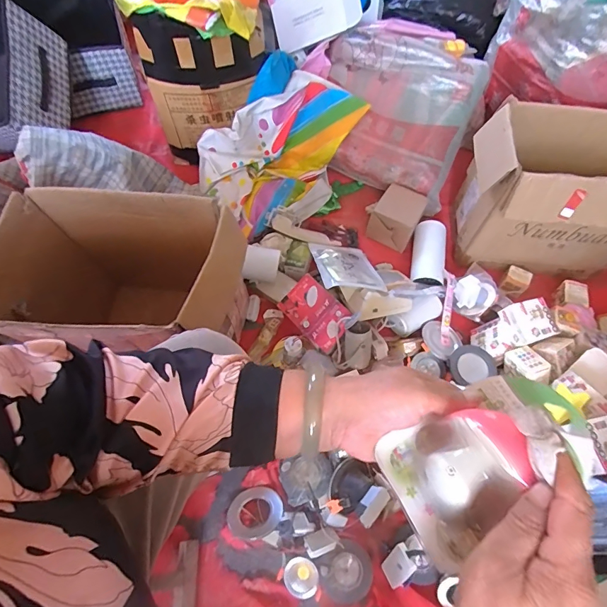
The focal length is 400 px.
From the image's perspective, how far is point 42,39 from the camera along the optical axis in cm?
100.3

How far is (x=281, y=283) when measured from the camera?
967 millimetres

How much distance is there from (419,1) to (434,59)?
15.38 inches

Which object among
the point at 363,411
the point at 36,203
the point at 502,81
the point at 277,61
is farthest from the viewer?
the point at 502,81

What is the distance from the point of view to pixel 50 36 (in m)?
1.029

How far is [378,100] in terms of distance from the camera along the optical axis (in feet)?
3.505

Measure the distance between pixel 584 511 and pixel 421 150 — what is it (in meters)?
0.930

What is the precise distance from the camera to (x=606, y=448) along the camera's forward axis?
65.2 cm

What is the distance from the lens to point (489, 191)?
2.729ft

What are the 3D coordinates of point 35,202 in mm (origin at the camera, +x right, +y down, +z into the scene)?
(-439, -165, 652)

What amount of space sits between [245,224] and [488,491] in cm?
79.8

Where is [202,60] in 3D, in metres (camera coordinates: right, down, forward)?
(-0.226, -0.546, 0.893)

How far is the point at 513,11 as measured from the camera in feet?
3.413

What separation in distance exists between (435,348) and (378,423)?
605 mm

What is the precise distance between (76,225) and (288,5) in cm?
82.2

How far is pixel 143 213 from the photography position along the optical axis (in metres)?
0.694

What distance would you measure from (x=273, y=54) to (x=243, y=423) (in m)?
0.958

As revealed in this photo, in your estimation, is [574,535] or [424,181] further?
[424,181]

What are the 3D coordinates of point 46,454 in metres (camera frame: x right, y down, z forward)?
(-0.168, 0.099, 0.260)

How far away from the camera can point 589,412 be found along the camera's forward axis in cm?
70.9

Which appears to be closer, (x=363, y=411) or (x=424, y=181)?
(x=363, y=411)

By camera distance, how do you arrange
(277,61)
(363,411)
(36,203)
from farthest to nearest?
(277,61), (36,203), (363,411)

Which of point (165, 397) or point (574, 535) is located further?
point (165, 397)
